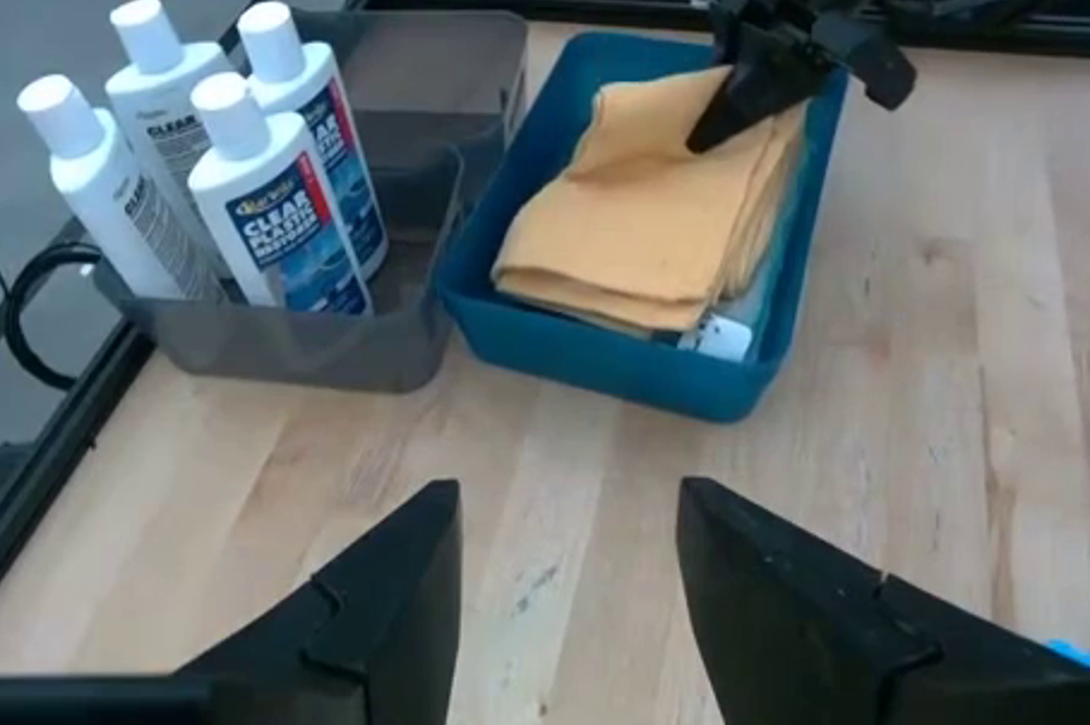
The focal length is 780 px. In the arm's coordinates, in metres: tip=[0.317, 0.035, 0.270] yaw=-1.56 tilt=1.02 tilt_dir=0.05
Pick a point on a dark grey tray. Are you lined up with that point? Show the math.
Dark grey tray: at (294, 339)
Going straight down, the gripper lands: below the image
Gap right in the image ≈ -0.136 m
Gap up in the image ≈ 0.224 m
Image right, in the arm's axes = (cos(yaw), sin(yaw)) = (cos(-1.56), sin(-1.56)) = (0.011, -1.000)
Image up, in the arm's axes = (-sin(yaw), cos(yaw)) = (1.000, 0.011)
Move = gap right * image right + gap up * image up = -0.136 * (0.011, -1.000) + 0.224 * (1.000, 0.011) = (0.223, 0.138) m
Target = tip + move = (0.317, 0.035) + (0.223, 0.138) = (0.540, 0.173) m
Length of the move = sqrt(0.223^2 + 0.138^2) = 0.262 m
Lined up (within 0.02 m)? 0.262 >= 0.02, so no
